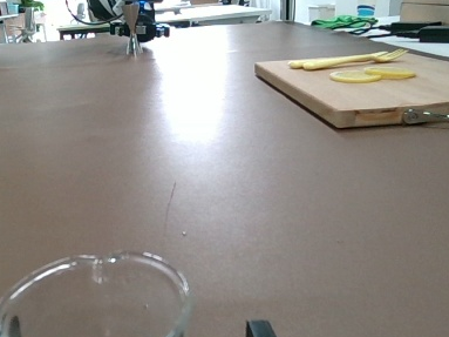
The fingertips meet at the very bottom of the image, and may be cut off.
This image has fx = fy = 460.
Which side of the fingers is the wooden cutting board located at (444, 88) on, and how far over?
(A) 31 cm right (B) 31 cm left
A
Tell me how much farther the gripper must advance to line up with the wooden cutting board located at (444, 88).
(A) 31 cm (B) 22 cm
A
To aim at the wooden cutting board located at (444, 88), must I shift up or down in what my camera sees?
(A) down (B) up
B
